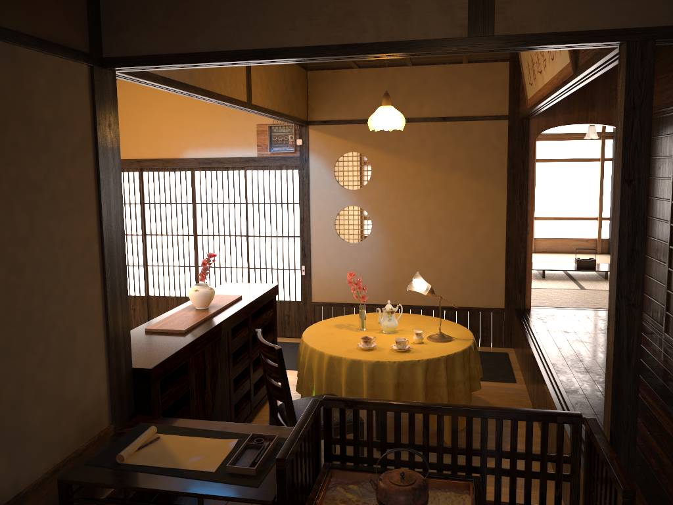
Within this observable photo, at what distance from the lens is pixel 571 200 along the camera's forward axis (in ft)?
45.9

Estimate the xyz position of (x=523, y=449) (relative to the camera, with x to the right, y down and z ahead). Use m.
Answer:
(1.31, 1.49, 4.07)

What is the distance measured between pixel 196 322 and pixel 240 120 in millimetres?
3438

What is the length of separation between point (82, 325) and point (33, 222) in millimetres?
547

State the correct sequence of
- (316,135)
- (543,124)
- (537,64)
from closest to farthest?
(537,64) < (543,124) < (316,135)

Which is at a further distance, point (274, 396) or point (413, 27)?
point (274, 396)

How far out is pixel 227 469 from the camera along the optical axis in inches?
90.6

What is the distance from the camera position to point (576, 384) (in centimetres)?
407

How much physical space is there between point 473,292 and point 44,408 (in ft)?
15.7

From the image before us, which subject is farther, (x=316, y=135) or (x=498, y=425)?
(x=316, y=135)

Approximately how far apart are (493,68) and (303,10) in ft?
13.2

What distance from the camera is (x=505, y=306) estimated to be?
6282mm

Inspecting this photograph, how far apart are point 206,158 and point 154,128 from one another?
0.74m

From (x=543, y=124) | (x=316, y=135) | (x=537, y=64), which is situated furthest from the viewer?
(x=316, y=135)

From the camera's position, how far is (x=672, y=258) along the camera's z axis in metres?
4.97

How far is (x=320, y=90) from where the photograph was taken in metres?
6.41

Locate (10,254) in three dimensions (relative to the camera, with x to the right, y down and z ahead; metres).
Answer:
(-1.21, 0.07, 2.16)

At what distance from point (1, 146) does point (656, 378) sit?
14.1ft

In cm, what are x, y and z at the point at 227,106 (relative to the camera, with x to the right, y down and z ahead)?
(-82, -97, 438)

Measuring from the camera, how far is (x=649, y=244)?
18.7ft

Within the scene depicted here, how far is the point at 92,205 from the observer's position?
2659 mm

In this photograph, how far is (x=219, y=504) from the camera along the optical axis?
268 centimetres
